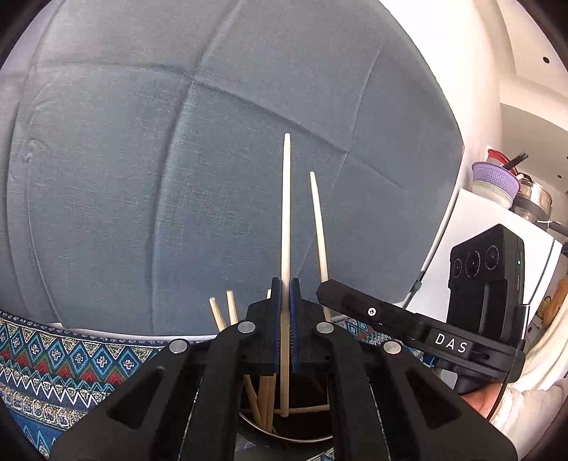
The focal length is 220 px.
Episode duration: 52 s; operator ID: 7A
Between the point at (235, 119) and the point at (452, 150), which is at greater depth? point at (452, 150)
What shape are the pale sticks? They are long, thin and straight.
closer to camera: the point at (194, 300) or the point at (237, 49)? point at (237, 49)
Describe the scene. A black gripper reaches toward a dark container holding several pale sticks. Behind it is a large blue-grey padded surface, with colourful patterned fabric below. Stacked bowls or pots sit on a white surface at the right.
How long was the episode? The episode lasted 52 s.
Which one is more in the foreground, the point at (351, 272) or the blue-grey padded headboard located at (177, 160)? blue-grey padded headboard located at (177, 160)
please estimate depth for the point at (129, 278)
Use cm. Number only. 18.9
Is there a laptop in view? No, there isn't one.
